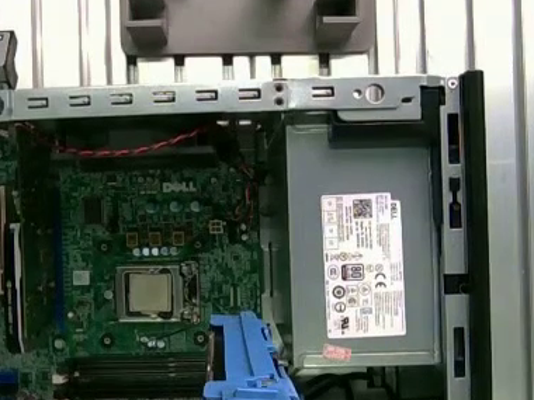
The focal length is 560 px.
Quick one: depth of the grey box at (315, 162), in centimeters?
29.9 cm.
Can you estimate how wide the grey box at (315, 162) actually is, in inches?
3.1 in.
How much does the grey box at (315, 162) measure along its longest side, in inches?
4.6 in.
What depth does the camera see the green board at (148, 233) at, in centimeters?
44.0 cm.
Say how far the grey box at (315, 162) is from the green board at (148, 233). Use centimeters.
18.2 cm.
